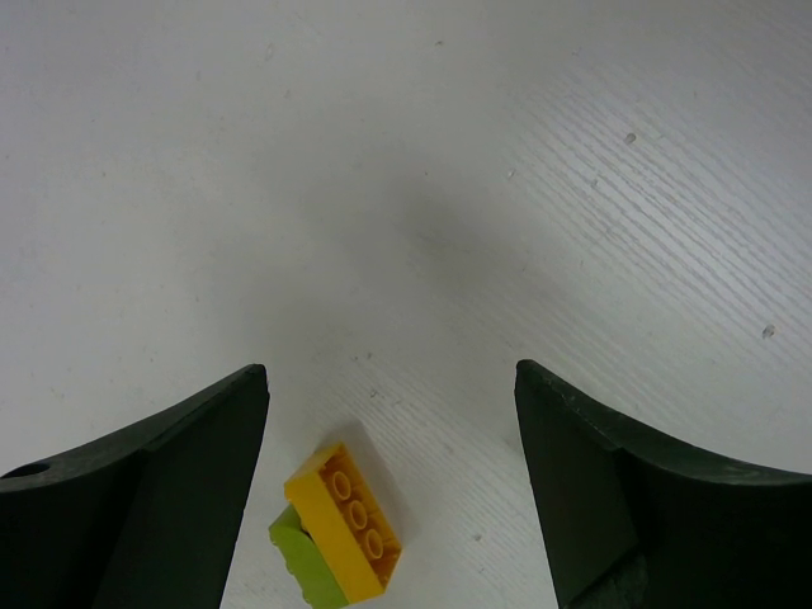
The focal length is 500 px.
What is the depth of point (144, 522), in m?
0.080
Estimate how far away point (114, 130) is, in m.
0.247
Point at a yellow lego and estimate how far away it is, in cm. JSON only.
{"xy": [334, 501], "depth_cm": 22.2}
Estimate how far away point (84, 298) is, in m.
0.271
